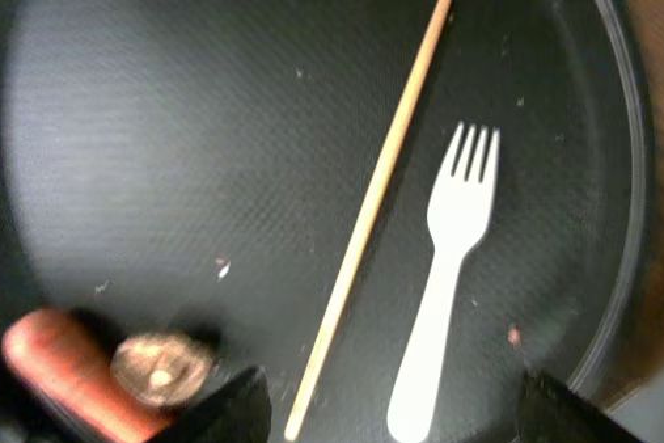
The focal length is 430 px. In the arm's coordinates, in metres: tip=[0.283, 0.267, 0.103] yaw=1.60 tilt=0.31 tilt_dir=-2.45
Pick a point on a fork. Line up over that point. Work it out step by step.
Fork: at (464, 188)
Spot straight below the gripper: (441, 267)
Gap right in the picture ~ 0.010 m
Gap up in the picture ~ 0.038 m
Picture right, in the arm's axes = (cos(yaw), sin(yaw)) = (cos(1.60), sin(1.60)) = (-0.029, 1.000)
Picture up, in the arm's axes = (-sin(yaw), cos(yaw)) = (-1.000, -0.029)
Move = gap right * picture right + gap up * picture up = 0.010 * (-0.029, 1.000) + 0.038 * (-1.000, -0.029) = (-0.038, 0.009) m
New position = tip + move = (0.283, 0.267) + (-0.038, 0.009) = (0.245, 0.276) m
Length of the move = sqrt((-0.038)**2 + 0.009**2) = 0.039 m
Lined up to begin with (within 0.02 m)? 0.039 >= 0.02, so no
